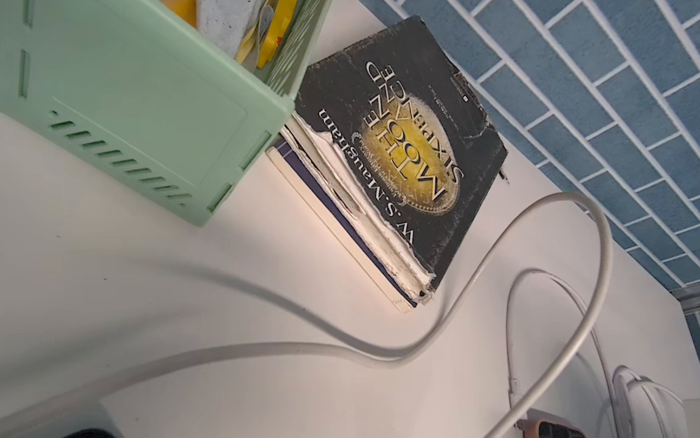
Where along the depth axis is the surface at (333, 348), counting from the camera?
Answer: Around 21.8 cm
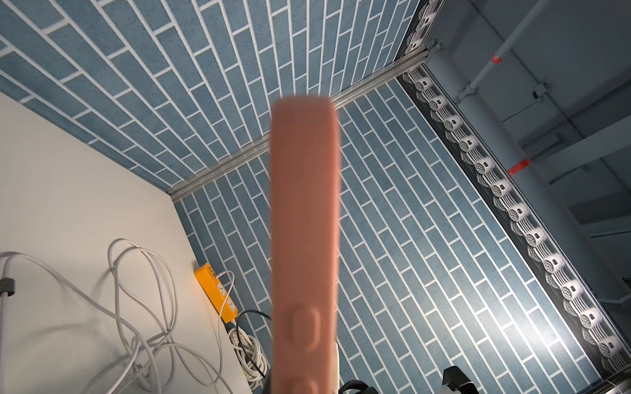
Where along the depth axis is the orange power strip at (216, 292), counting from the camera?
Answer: Around 61.7 cm
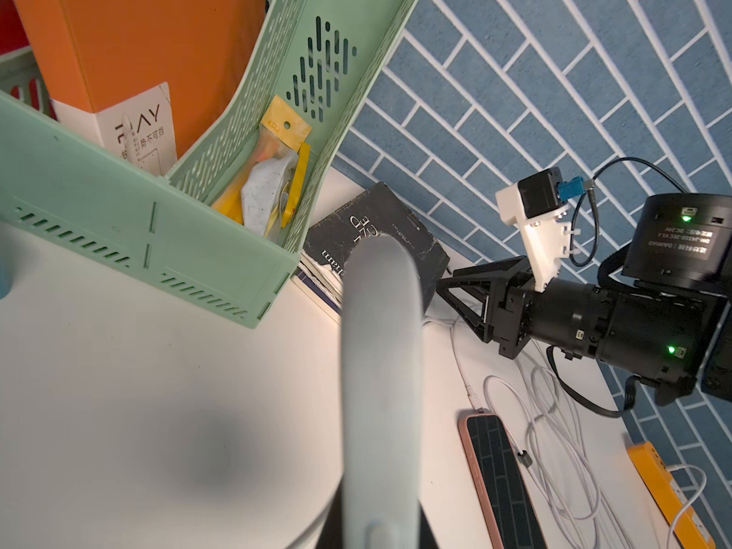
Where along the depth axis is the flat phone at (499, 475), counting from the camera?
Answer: Around 30.5 cm
